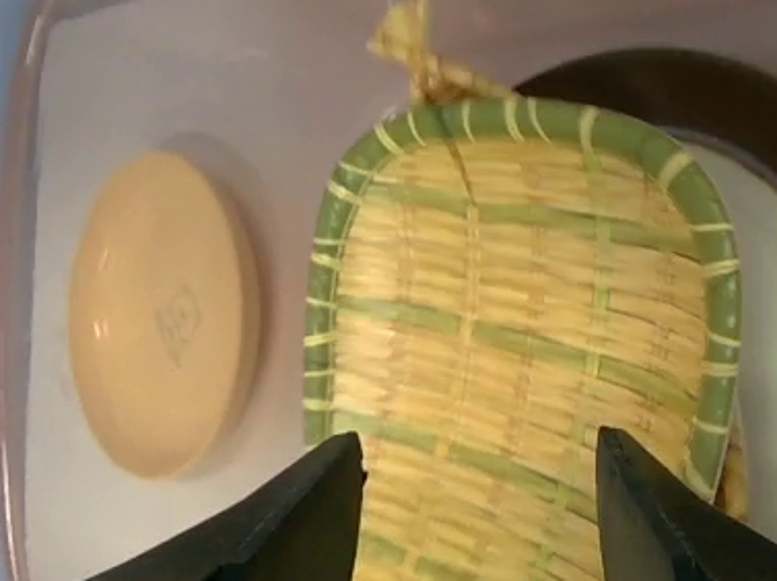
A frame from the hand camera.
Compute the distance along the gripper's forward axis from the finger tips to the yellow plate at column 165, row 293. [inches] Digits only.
11
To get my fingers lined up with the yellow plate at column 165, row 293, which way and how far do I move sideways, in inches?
8 to the left
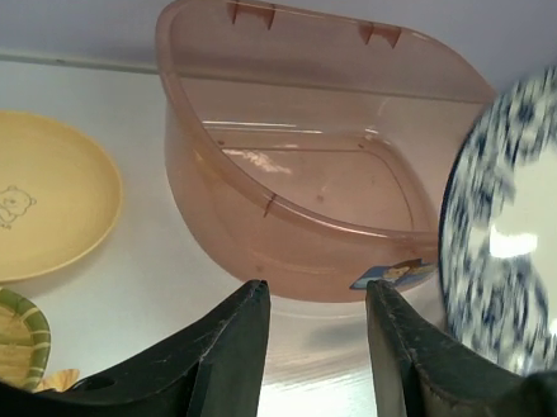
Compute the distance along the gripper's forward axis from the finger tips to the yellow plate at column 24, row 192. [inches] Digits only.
10
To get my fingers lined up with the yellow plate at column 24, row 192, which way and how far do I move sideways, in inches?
11 to the left
